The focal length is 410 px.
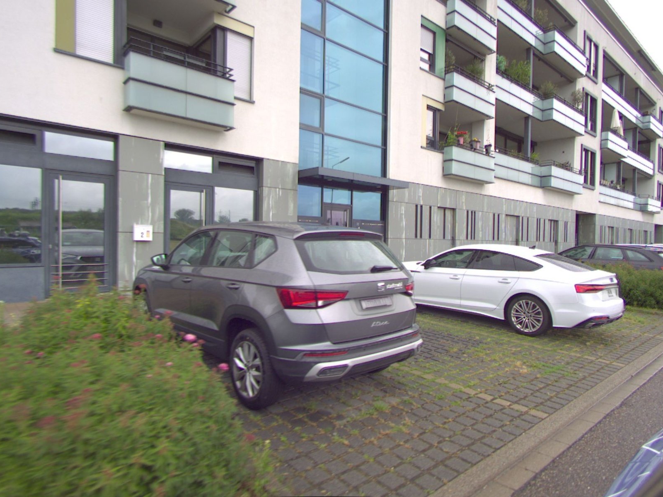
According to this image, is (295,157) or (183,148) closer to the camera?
(183,148)

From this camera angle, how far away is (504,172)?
1999cm

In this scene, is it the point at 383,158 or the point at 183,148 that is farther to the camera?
the point at 383,158

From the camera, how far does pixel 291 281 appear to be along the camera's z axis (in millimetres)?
3237

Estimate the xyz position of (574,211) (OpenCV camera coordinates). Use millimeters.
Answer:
(15102, -2233, 25853)

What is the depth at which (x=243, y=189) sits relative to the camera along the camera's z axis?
1077cm

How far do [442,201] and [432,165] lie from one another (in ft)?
4.78

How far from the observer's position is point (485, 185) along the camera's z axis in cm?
1845

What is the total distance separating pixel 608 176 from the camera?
30351 mm

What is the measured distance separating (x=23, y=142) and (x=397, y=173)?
10651mm

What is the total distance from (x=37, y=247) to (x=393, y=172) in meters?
10.4

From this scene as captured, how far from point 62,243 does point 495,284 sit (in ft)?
27.1

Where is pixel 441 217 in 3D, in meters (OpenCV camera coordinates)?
(4.41, -1.21, 16.58)

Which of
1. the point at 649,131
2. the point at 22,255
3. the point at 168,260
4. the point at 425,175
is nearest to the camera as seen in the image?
the point at 168,260

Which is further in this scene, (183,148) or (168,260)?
(183,148)

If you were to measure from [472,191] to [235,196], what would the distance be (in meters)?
11.1

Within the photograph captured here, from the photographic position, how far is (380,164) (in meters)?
14.7

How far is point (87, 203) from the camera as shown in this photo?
27.4 ft

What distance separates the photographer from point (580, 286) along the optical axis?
20.3 ft

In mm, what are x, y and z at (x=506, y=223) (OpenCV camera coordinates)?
(8422, -1136, 19941)

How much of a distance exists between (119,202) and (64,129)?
1673mm

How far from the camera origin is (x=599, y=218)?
29.0 meters

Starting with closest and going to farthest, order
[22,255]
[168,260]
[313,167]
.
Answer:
1. [168,260]
2. [22,255]
3. [313,167]
